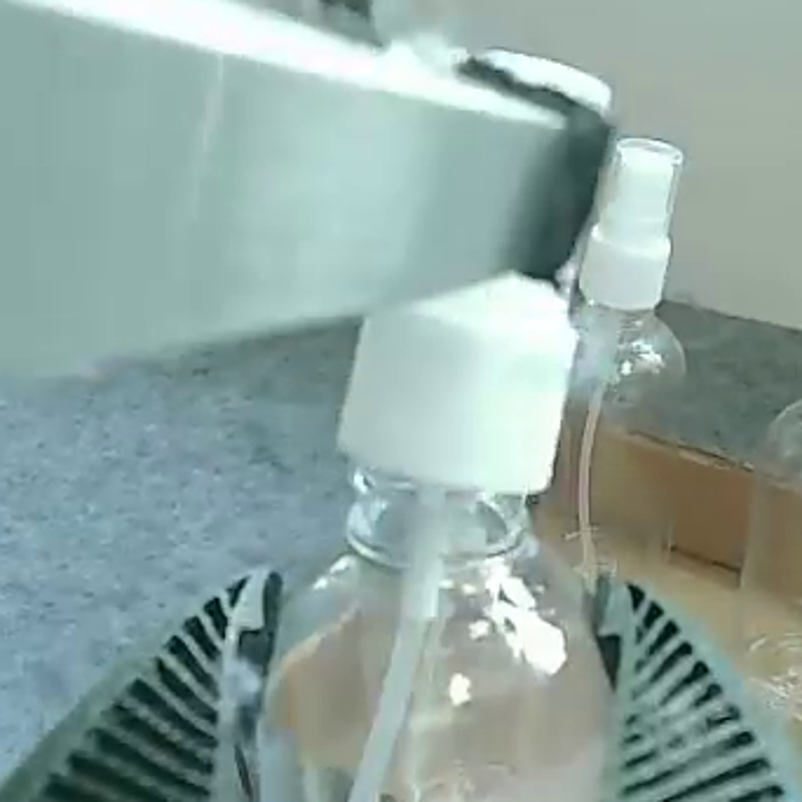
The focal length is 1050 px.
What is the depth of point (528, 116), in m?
0.10
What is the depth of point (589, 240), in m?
0.28
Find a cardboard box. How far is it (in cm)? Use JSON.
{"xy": [707, 486], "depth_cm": 33.9}
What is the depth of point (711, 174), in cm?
46.6
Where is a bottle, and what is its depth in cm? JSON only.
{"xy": [439, 685], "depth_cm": 10.7}
